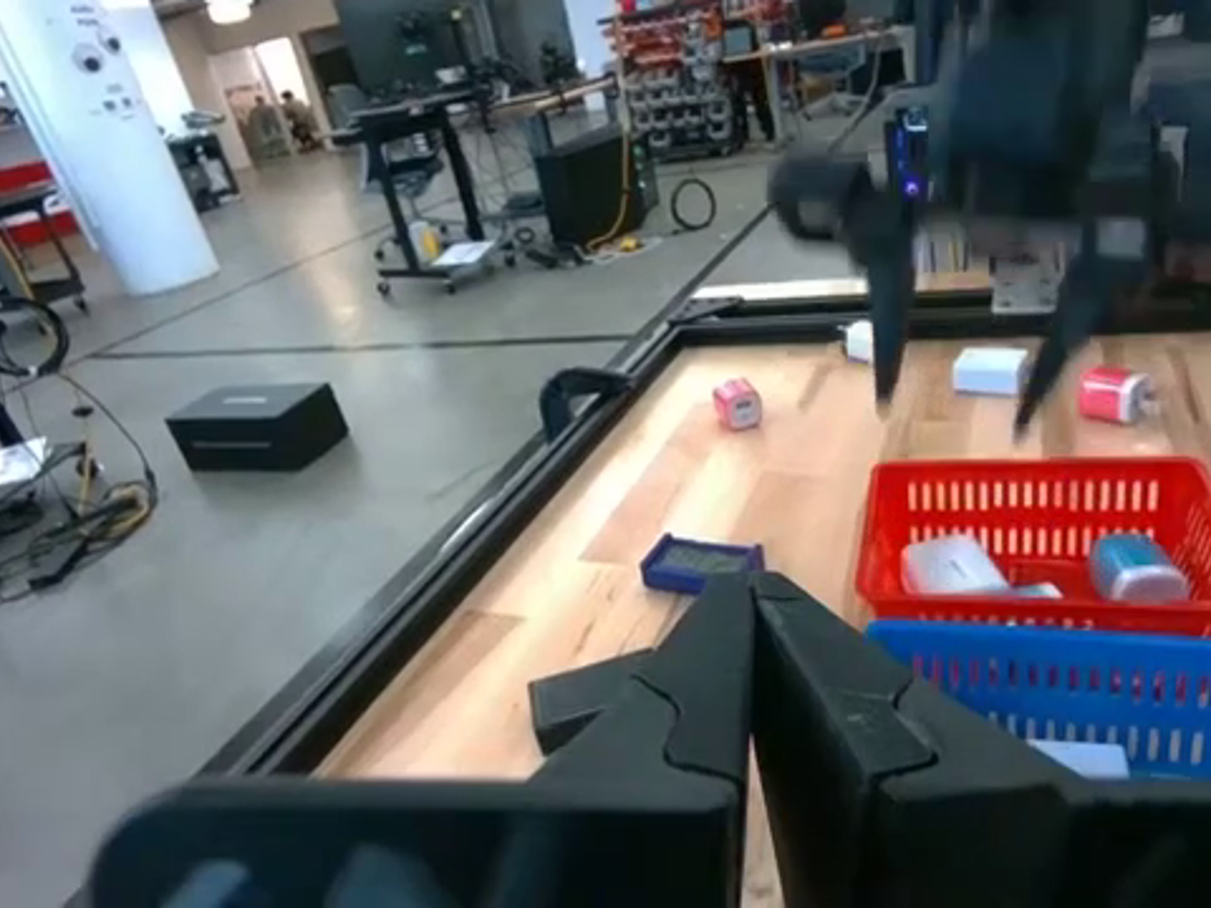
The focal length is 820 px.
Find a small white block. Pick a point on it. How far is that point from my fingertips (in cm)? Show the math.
Where the fingertips would meet: at (749, 604), depth ≈ 11.0 cm
Small white block: at (952, 566), depth ≈ 39.2 cm
Forward = object depth − fingertip depth = 39.2 − 11.0 = 28.2 cm
Right of the fingertips ≈ 12.4 cm
Down from the fingertips ≈ 3.1 cm
Total distance = √(forward² + right² + down²) = √(28.2² + 12.4² + 3.1²) = 31.0 cm
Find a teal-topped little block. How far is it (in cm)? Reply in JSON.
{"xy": [1139, 568], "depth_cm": 36.4}
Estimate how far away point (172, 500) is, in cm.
267.6
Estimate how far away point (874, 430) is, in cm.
58.4
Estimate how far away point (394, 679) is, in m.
0.438
